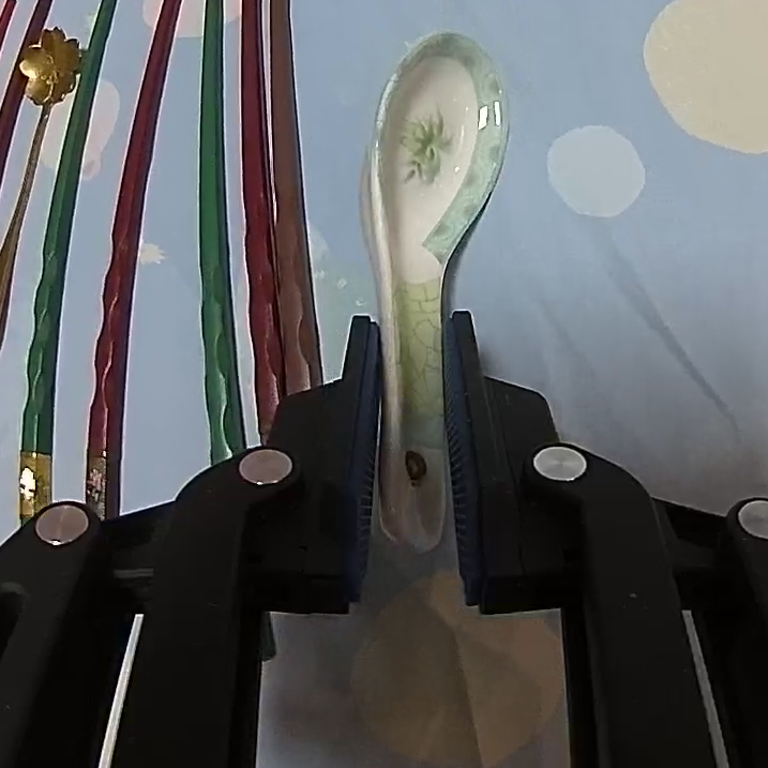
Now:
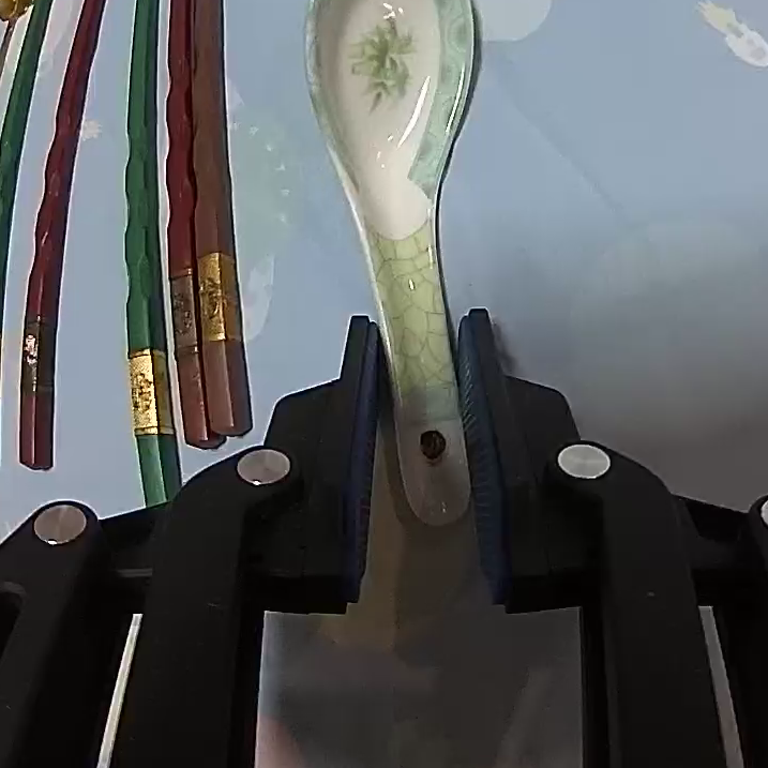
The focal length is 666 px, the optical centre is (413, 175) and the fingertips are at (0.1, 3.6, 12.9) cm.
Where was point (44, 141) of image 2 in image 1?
[97, 259]
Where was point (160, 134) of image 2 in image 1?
[235, 275]
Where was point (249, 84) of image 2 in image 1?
[323, 219]
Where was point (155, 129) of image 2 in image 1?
[230, 268]
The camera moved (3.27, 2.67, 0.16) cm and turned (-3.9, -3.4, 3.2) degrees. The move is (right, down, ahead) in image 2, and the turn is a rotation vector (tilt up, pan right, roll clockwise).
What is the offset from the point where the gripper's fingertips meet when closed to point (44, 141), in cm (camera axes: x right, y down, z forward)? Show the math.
In image 1: (97, 259)
Lens distortion: too large to triangulate
Estimated depth ≈ 18.0 cm
Right of the camera ≈ -11.2 cm
Down from the camera ≈ -1.0 cm
From the fingertips = (right, down, depth) - fingertips = (-11.2, -1.0, 18.0) - (0.1, 3.6, 12.9) = (-11.3, -4.6, 5.1) cm
If I closed now, would that point be between the fingertips? no
